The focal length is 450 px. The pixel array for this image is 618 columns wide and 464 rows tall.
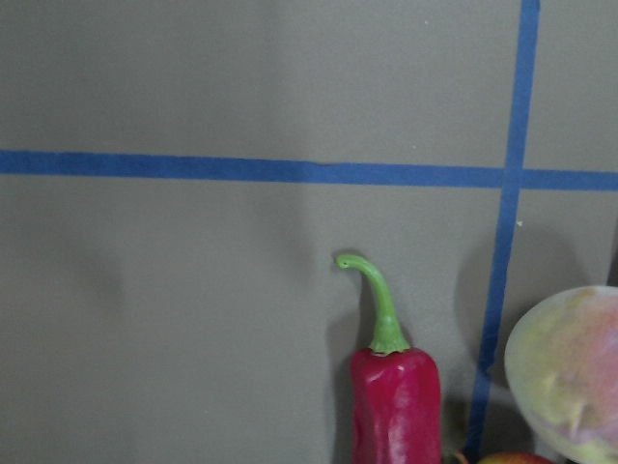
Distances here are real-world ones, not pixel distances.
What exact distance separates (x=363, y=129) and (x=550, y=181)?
102mm

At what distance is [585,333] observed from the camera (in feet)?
0.61

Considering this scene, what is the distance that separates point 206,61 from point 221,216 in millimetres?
66

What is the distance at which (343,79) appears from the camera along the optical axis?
0.653 feet

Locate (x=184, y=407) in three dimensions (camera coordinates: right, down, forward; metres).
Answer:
(-0.061, 0.085, 0.219)

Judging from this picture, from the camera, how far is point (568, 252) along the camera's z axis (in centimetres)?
23.6

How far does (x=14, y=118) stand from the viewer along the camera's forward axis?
0.18 meters

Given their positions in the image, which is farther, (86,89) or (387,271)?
(387,271)

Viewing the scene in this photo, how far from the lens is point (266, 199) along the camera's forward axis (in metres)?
0.20

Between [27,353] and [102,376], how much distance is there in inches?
1.34

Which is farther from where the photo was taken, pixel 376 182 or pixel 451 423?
pixel 451 423

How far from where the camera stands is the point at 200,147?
0.20 meters

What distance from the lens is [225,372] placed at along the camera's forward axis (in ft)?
0.72

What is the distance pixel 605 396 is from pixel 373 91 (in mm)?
158

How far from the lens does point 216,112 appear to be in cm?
19.3

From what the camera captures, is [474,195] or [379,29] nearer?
[379,29]

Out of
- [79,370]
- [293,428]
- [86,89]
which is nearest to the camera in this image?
[86,89]

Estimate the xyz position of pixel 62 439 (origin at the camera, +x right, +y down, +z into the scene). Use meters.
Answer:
(-0.117, 0.098, 0.212)

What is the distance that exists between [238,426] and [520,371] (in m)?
0.14

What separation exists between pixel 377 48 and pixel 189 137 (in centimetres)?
9.1

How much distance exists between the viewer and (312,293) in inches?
8.55

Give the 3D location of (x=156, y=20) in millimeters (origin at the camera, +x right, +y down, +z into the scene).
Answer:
(-62, -87, 182)

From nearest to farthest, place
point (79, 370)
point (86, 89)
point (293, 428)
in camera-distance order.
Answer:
point (86, 89) < point (79, 370) < point (293, 428)
